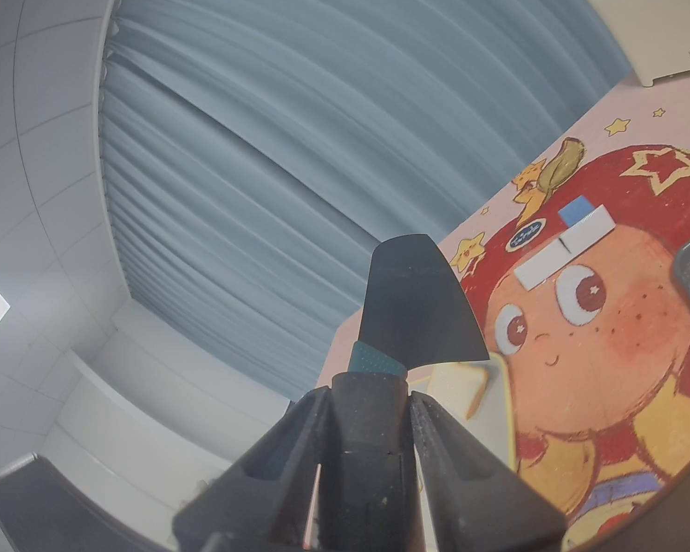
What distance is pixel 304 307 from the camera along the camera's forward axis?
5.371 feet

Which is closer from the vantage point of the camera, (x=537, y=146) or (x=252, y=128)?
(x=537, y=146)

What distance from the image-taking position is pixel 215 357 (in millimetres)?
2994

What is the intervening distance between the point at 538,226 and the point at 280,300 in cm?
159.9

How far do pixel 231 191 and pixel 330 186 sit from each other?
564mm

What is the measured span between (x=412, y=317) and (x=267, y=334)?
2.147 metres

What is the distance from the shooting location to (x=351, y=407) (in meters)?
0.074

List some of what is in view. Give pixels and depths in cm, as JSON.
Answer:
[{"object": "knife blade", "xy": [413, 299], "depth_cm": 12.0}]

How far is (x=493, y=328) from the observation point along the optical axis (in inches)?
9.58

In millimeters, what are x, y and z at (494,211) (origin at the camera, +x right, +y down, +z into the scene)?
(263, -114, 369)

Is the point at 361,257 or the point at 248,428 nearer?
the point at 361,257

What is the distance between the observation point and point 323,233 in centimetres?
116.2

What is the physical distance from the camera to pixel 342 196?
993 millimetres

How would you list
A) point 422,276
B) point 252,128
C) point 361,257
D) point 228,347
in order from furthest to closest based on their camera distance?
point 228,347
point 361,257
point 252,128
point 422,276

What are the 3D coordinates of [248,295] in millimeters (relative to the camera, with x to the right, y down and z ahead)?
(-726, 150, 1759)

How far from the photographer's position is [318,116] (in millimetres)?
821

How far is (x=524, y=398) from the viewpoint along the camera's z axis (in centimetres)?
16.3

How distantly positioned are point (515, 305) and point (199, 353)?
11.747ft
